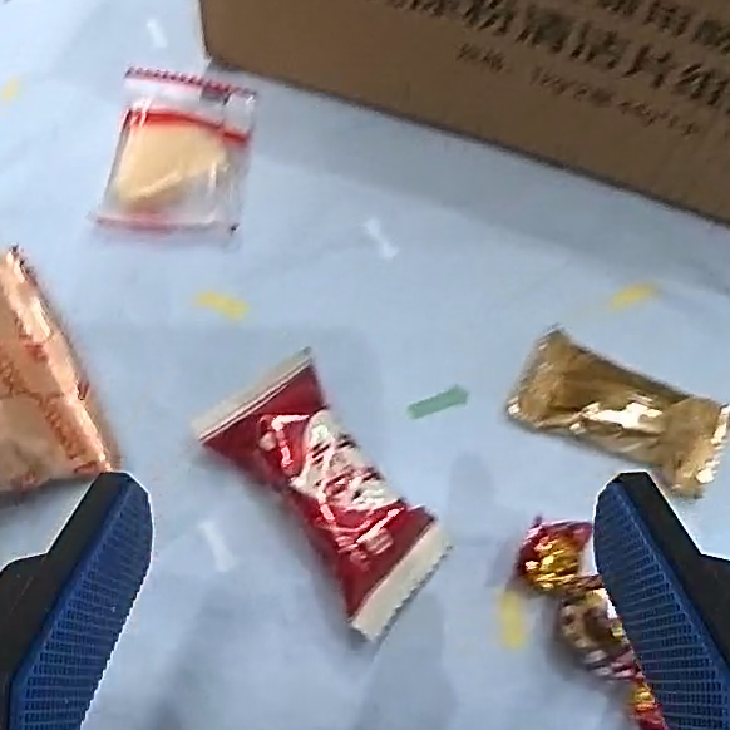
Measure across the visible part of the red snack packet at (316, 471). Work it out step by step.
Real size ≈ 6.2 cm
Endpoints: (249, 388), (413, 591)
Size in pixels = √((413 - 249)² + (591 - 388)²) = 261 px
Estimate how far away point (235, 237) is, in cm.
21.8
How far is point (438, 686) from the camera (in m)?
0.161
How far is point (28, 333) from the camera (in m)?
0.184
